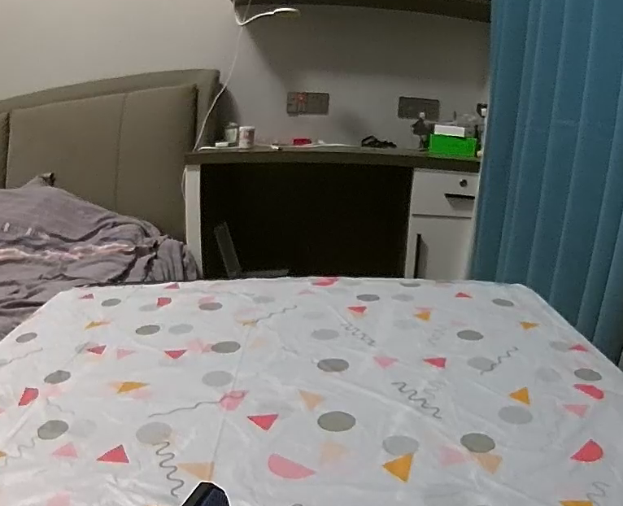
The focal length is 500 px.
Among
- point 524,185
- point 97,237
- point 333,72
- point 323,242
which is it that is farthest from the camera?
point 333,72

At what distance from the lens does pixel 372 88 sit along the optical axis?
200.0 centimetres

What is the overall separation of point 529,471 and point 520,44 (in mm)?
1217

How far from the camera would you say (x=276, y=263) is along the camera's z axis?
1.861 m

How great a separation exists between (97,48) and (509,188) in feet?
5.900

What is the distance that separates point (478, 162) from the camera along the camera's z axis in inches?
58.79

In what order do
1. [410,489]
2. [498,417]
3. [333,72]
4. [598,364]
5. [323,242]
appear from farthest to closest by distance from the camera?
[333,72] → [323,242] → [598,364] → [498,417] → [410,489]

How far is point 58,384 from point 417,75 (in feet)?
6.193

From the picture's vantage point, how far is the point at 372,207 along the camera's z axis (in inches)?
65.46

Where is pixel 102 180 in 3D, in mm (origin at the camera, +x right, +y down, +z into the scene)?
(-801, -300, 1758)

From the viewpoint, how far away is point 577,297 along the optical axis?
82.8 cm

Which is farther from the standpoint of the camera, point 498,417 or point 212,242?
point 212,242

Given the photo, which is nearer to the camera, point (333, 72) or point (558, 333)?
point (558, 333)

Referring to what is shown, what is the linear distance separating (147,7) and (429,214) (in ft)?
4.944

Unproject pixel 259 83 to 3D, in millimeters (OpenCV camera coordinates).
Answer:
(-244, -710, 1989)

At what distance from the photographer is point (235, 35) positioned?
1.927 metres

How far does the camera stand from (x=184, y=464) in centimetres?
34.2

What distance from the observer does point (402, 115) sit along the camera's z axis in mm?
2024

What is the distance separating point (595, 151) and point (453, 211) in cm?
74.5

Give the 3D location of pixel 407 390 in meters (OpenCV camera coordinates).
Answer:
(0.089, 0.129, 0.447)

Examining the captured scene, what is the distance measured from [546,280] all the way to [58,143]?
1.814 m

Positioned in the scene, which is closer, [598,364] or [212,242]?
[598,364]

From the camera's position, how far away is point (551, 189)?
0.989 m
